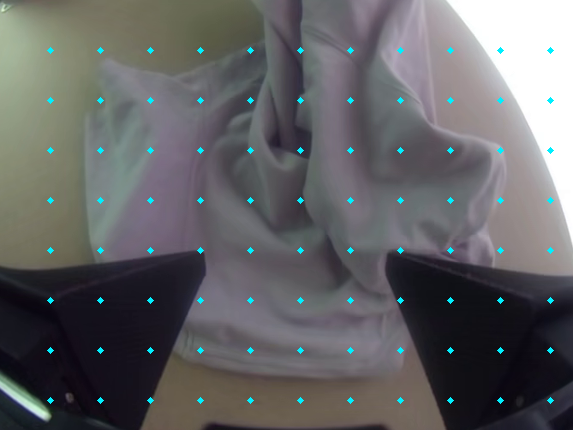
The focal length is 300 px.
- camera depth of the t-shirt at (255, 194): 22 centimetres
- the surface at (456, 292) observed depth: 6 centimetres
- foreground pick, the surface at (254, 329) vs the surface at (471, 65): the surface at (254, 329)
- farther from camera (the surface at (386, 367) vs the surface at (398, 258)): the surface at (386, 367)
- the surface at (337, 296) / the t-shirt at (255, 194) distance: 10 centimetres
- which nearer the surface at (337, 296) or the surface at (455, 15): the surface at (337, 296)
